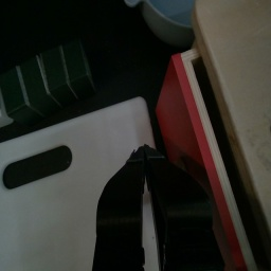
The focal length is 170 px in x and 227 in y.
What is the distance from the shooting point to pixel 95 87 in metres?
0.22

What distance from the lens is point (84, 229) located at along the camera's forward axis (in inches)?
7.52

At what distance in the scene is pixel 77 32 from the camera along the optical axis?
0.746 ft

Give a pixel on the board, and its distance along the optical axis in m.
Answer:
(74, 212), 0.193 m

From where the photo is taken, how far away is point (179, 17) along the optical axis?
0.23 meters

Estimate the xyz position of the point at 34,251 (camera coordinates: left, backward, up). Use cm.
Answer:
(11.4, -18.6, -9.8)

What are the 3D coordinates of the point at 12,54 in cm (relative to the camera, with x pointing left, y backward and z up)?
(16.4, -22.0, 8.2)

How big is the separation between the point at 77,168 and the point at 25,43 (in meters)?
0.15

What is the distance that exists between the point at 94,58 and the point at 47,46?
0.07m

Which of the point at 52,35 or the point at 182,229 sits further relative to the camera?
the point at 52,35

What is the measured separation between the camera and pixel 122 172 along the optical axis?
9.7 centimetres

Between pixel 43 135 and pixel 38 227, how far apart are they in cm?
8.1

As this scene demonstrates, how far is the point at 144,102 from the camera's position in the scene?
8.46 inches

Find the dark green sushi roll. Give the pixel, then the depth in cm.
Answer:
[44,76], 17.2 cm

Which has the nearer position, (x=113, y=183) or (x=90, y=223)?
(x=113, y=183)

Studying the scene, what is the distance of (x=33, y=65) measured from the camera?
17.1cm

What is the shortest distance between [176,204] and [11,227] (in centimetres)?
20.6

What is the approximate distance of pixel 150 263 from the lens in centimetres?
18.8

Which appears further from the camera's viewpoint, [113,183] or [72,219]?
[72,219]
